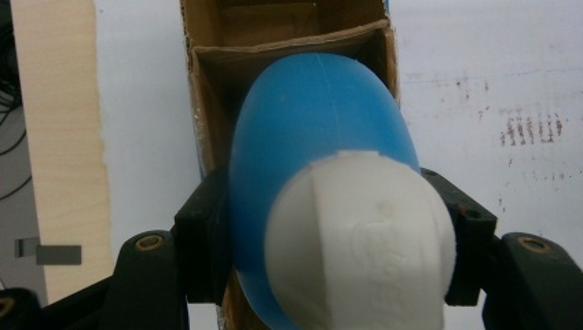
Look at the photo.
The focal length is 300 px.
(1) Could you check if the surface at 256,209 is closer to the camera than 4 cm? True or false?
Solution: false
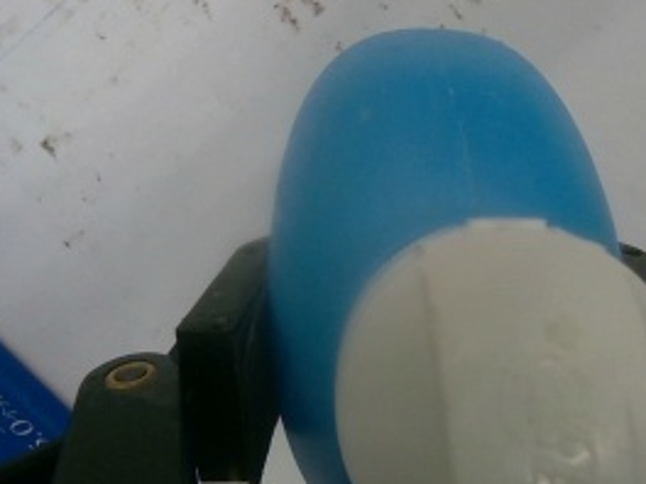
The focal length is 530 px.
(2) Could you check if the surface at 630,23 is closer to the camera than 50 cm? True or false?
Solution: true
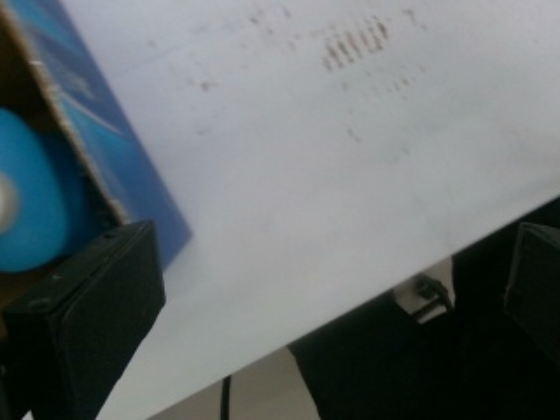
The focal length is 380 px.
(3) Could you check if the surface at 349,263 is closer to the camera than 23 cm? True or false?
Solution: false
